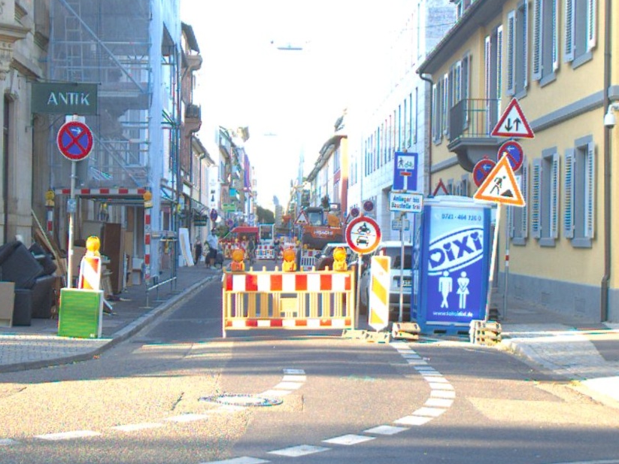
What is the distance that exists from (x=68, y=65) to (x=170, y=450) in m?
18.1

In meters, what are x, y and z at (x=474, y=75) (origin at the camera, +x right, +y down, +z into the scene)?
(5.13, -4.62, 37.92)

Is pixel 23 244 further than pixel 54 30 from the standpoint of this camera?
No

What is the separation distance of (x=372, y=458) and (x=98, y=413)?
298 cm

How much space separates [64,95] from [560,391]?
13.3 m

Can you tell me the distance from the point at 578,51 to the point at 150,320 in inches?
403

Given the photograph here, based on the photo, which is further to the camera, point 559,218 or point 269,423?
point 559,218

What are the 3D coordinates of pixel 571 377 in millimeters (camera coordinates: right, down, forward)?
(3279, 1739, 15293)

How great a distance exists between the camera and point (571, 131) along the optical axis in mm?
25740

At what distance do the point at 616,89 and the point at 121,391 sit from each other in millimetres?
13015

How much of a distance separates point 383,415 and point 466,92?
2987 cm

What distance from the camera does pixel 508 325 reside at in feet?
73.7

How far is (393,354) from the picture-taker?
56.6 feet

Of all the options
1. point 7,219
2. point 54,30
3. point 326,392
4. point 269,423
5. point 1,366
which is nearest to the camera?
point 269,423

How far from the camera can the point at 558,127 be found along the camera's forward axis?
1065 inches

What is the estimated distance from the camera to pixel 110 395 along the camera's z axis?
1197cm

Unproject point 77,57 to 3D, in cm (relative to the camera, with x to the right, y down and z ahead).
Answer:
(-494, -352, 2567)

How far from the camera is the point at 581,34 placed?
25253mm

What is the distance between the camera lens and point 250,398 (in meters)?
11.9

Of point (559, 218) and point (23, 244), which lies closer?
point (23, 244)

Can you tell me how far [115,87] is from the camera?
25786 millimetres

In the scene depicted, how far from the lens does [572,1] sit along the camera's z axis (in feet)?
83.4

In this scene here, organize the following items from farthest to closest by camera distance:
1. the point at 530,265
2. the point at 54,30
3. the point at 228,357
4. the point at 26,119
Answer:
the point at 530,265, the point at 54,30, the point at 26,119, the point at 228,357
